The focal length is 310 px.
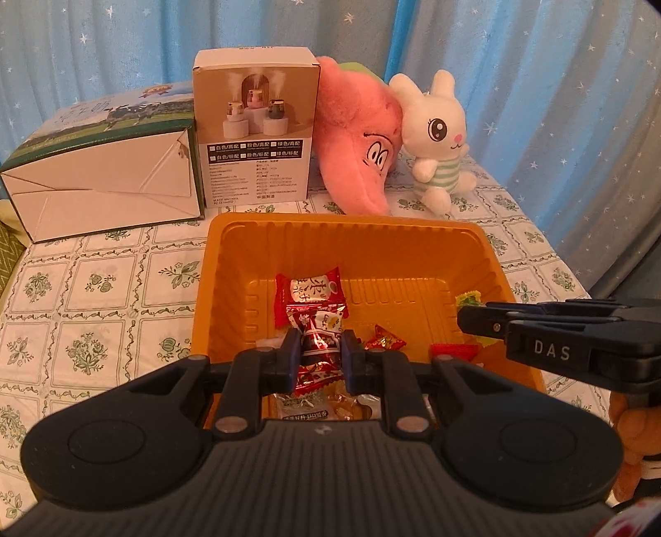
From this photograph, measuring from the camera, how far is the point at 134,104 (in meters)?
0.298

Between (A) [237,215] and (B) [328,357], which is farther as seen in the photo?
(A) [237,215]

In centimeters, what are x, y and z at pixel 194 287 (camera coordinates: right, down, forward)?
(-13.7, 1.9, 29.1)

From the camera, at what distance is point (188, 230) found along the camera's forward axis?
33.9 cm

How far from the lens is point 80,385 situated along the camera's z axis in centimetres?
20.0

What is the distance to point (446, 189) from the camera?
0.399 m

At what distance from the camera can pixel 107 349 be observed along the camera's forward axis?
229 mm

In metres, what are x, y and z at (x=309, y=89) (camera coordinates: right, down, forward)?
(-0.022, -0.190, 0.289)

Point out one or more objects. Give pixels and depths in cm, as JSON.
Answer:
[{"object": "dark red foil candy", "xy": [318, 345], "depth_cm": 14.4}, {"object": "orange tray", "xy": [343, 231], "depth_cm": 28.1}, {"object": "desk", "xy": [103, 289], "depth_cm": 26.7}]

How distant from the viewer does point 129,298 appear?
0.268 metres

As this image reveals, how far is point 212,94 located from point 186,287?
20.0 cm

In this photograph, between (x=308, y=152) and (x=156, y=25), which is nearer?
(x=308, y=152)

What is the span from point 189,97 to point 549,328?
0.420 m

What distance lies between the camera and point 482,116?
1.946ft

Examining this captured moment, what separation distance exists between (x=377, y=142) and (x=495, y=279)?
223mm

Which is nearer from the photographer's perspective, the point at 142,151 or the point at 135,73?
the point at 142,151

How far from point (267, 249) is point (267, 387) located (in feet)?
0.661

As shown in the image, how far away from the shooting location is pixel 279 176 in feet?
1.194
